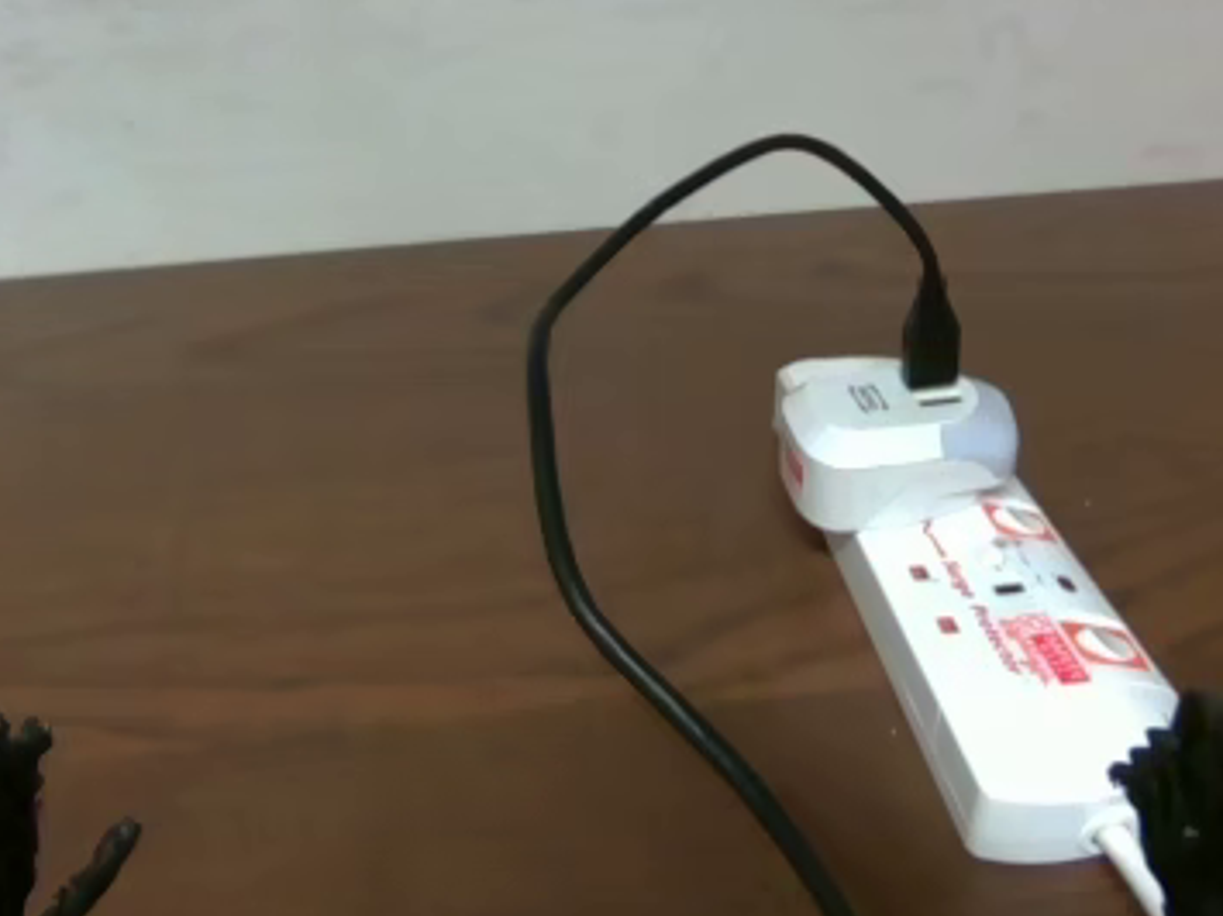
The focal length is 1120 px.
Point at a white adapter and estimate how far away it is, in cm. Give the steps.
Pixel: (893, 449)
Edges: (780, 445), (1014, 445)
Size in pixels = 1014 - 780 = 234 px
Actual size: about 7.2 cm
Distance from the camera = focal length * actual size / size in pixels = 1120 * 7.2 / 234 = 34.5 cm
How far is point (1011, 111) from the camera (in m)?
0.612
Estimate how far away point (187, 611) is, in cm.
37.4
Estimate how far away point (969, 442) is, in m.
0.342
